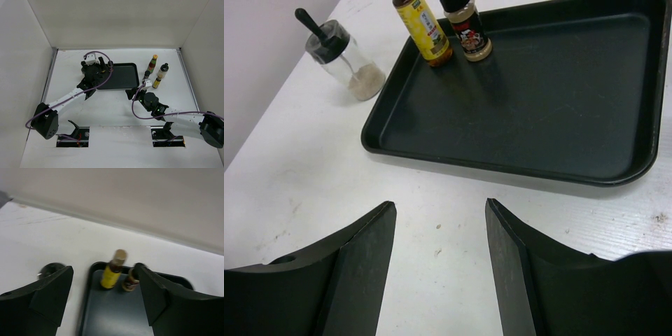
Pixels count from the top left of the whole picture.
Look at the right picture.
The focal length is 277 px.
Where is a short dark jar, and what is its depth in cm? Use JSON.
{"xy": [469, 35], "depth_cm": 34.9}
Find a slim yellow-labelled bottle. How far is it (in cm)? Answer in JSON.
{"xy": [423, 31], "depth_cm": 36.5}
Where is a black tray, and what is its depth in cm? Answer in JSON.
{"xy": [511, 112], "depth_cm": 32.3}
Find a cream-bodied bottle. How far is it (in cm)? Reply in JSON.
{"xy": [338, 58], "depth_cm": 38.9}
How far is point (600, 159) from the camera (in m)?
0.255
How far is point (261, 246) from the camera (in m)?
0.412
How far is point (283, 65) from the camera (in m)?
0.679
